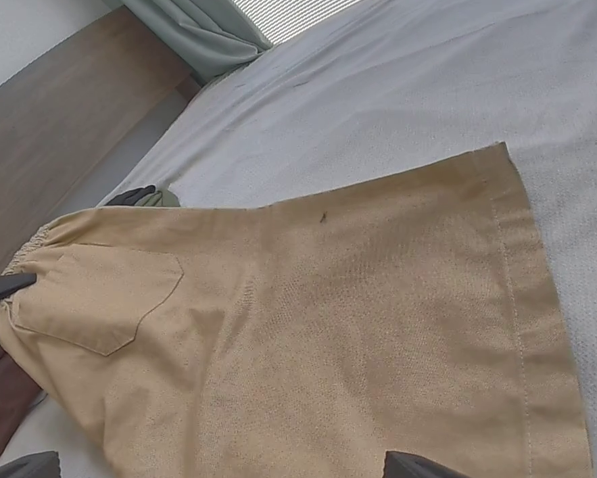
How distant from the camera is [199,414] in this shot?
0.650 ft

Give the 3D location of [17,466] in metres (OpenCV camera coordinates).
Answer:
(-0.067, 0.055, 0.057)

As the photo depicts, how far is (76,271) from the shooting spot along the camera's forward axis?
29.0 centimetres

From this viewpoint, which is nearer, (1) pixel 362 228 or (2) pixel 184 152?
(1) pixel 362 228

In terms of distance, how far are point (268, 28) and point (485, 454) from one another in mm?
1379

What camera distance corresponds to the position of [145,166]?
885 mm

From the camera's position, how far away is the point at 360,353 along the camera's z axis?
0.187 metres

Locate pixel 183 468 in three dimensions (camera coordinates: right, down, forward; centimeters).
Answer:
(-6.3, 13.6, 17.2)

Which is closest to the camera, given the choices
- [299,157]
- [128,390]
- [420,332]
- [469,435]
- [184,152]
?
[469,435]

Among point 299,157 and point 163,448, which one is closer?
point 163,448

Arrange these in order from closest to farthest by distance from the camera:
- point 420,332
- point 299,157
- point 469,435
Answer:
point 469,435, point 420,332, point 299,157

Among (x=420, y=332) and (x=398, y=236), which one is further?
(x=398, y=236)

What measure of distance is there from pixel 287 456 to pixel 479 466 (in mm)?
92

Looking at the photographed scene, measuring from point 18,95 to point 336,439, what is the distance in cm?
118.3

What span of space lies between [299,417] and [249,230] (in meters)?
0.162

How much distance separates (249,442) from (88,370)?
150 millimetres

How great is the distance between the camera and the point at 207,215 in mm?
311

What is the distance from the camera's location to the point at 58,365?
23.0cm

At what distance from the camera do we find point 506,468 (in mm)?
112

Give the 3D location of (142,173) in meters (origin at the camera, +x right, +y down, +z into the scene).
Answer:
(-0.395, -0.177, 0.843)

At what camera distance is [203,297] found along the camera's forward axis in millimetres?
266

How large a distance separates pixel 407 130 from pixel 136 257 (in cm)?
27.6

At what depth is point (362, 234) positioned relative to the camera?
24.0 cm
